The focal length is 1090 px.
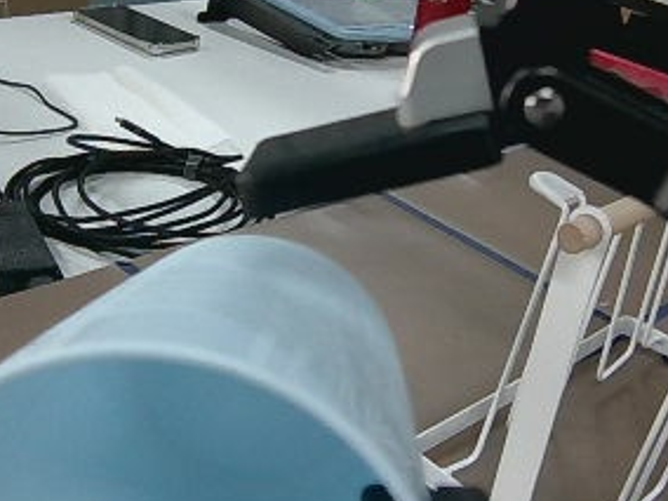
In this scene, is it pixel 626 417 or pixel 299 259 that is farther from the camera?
pixel 626 417

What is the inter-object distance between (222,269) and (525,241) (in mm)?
668

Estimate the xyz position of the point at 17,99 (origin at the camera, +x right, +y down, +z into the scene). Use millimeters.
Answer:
(-325, -155, 1120)

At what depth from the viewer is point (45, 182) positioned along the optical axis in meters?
0.94

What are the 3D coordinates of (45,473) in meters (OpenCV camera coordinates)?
(-0.046, 0.036, 0.179)

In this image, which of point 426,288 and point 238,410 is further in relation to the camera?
point 426,288

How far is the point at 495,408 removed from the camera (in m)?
0.60

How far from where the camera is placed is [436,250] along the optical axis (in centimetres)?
79.8

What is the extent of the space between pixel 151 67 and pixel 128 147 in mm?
261

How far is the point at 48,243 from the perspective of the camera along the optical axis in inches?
34.34

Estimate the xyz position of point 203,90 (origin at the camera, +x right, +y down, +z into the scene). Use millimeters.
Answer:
(-146, -180, 1217)

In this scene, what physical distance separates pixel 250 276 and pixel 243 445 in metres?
0.04

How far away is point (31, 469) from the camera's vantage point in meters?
0.18

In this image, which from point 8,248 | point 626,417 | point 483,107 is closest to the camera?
point 483,107

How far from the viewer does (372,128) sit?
160 mm

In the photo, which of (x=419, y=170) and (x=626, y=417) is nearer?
(x=419, y=170)

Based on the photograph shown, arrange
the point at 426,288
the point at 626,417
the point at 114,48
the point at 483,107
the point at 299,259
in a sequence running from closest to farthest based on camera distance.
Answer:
1. the point at 483,107
2. the point at 299,259
3. the point at 626,417
4. the point at 426,288
5. the point at 114,48

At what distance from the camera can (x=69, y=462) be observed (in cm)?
18.5

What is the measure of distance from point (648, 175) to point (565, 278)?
0.32 meters

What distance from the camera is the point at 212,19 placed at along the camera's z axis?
145.5 cm

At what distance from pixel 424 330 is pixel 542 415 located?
0.21 meters

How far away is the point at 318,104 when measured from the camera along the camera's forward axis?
123.2 cm

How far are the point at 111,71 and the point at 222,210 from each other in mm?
357
